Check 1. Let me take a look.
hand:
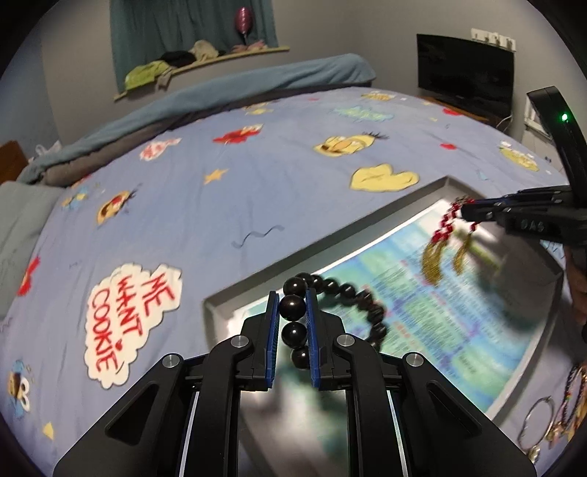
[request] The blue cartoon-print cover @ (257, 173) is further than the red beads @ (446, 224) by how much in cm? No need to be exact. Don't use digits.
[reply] fourteen centimetres
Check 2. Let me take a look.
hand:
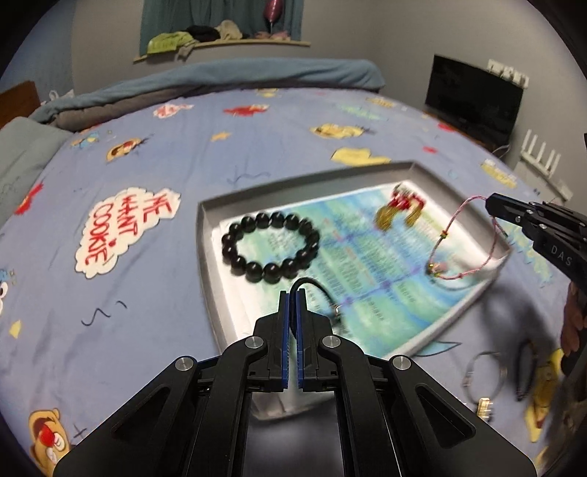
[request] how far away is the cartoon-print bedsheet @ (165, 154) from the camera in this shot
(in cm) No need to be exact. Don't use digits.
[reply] thirty-five centimetres
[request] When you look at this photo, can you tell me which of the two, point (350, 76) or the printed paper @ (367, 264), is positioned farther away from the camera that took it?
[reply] point (350, 76)
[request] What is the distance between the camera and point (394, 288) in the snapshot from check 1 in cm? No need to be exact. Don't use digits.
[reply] seventeen centimetres
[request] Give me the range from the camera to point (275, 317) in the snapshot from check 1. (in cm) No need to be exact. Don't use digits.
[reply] nine centimetres
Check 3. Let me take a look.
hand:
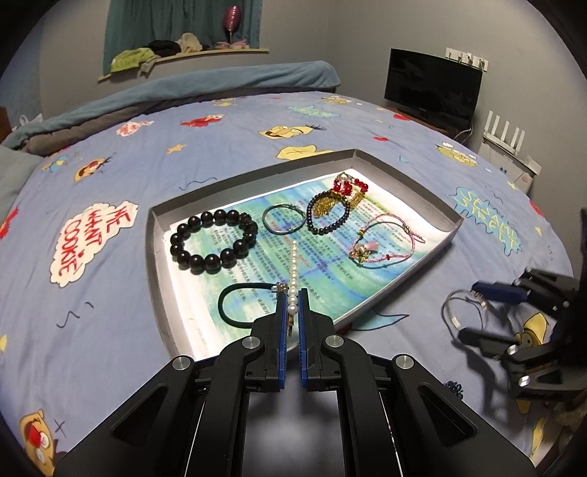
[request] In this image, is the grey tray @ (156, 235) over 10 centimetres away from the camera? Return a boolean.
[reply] true
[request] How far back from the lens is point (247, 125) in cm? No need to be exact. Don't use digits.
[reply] fifty centimetres
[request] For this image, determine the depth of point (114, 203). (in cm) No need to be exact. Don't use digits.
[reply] twenty-six centimetres
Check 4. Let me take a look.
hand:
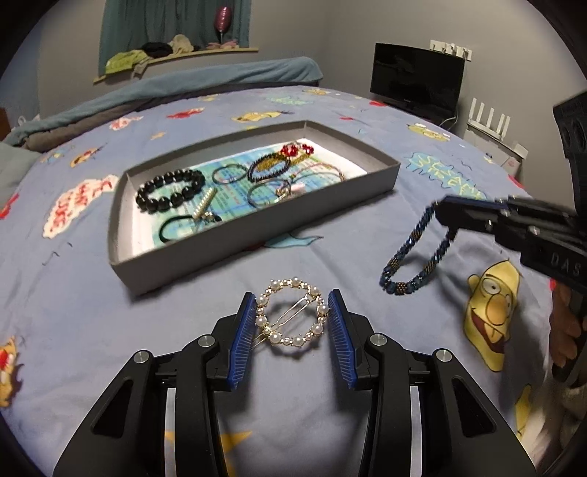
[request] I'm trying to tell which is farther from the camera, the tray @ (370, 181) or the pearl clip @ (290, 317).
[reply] the tray
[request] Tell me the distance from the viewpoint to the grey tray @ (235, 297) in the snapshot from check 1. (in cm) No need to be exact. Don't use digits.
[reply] seventeen centimetres
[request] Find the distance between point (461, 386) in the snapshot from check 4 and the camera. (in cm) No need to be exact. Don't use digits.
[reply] five centimetres
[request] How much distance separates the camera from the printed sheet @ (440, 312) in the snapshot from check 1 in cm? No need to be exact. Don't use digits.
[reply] fifteen centimetres
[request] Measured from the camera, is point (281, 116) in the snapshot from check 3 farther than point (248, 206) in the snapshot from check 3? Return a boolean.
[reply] true
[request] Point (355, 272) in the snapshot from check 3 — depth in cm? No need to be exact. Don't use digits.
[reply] nineteen centimetres
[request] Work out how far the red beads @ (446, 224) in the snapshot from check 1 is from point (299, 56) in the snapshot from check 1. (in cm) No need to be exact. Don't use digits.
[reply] two hundred twenty-seven centimetres
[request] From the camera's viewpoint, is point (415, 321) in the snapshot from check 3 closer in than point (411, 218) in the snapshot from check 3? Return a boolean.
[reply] true
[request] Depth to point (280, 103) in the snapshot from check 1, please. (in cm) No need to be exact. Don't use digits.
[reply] seventy-four centimetres
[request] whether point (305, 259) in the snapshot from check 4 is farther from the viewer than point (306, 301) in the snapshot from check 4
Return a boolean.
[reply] true
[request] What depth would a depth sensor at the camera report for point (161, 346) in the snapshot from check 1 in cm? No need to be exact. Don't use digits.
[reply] sixteen centimetres
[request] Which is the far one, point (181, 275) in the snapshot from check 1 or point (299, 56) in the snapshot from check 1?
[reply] point (299, 56) in the snapshot from check 1
